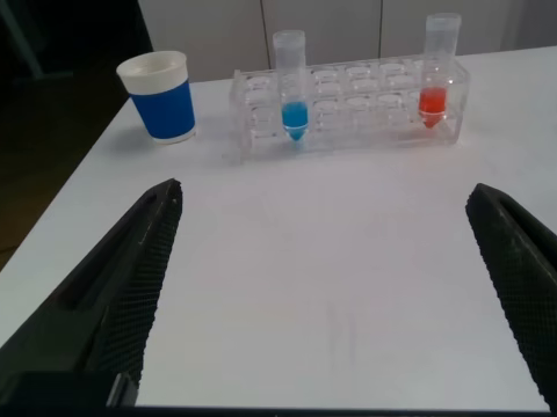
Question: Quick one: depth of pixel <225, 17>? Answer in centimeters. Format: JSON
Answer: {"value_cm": 119.4}

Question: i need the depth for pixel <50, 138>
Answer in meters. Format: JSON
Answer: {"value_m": 2.235}

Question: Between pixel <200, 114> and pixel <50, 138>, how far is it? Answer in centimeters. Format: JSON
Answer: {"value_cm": 212.9}

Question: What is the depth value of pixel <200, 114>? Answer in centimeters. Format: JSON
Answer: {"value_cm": 52.3}

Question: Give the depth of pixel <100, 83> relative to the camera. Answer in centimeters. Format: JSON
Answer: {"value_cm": 280.3}

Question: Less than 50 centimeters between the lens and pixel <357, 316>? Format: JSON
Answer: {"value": true}

